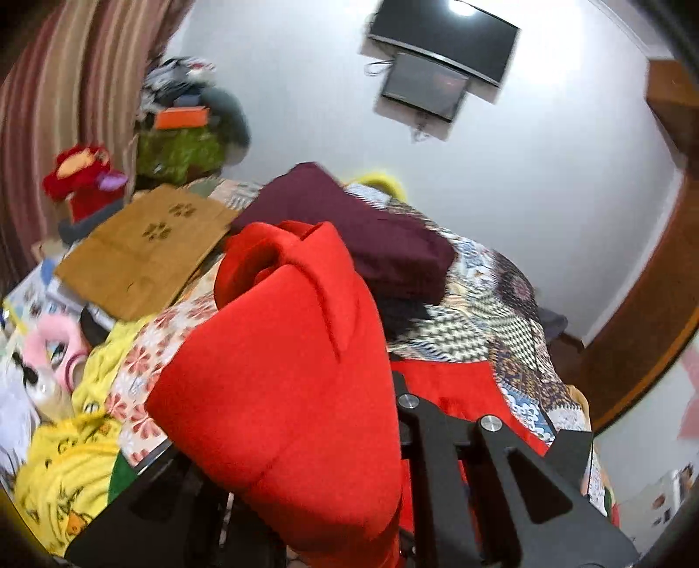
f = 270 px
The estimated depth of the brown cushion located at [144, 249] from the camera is 459 millimeters.
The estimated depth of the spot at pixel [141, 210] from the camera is 530 millimeters.
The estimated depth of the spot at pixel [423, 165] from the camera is 1247 millimeters.
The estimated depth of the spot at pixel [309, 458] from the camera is 46 millimeters.
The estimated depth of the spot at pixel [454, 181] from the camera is 1252 millimeters.
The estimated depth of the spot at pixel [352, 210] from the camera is 309 millimeters.
